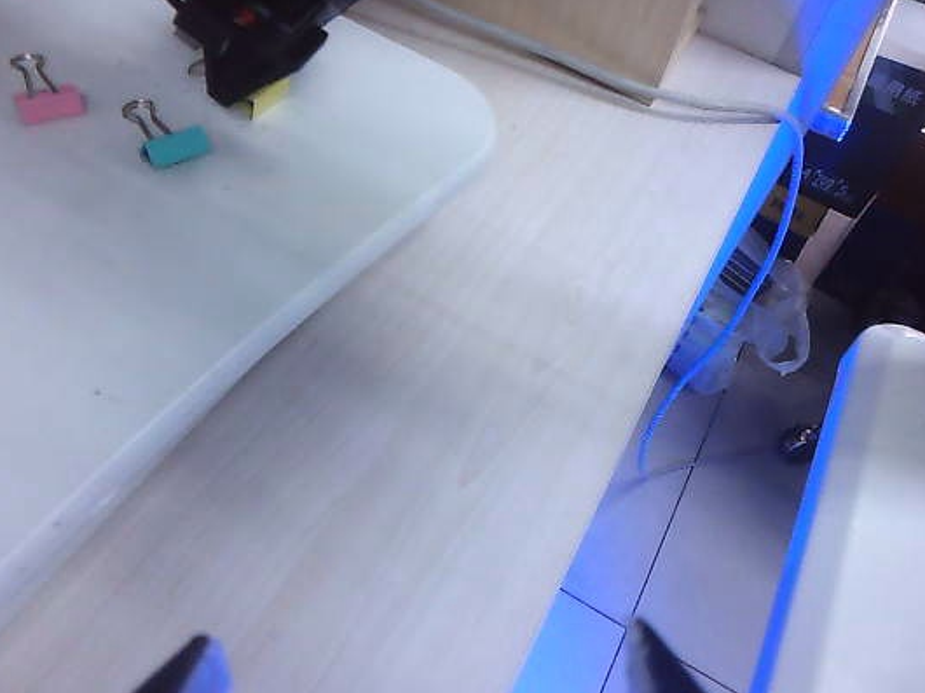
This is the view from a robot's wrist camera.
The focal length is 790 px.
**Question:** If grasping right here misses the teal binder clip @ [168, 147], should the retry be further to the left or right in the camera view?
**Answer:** left

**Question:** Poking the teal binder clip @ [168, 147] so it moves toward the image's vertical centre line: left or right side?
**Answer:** left

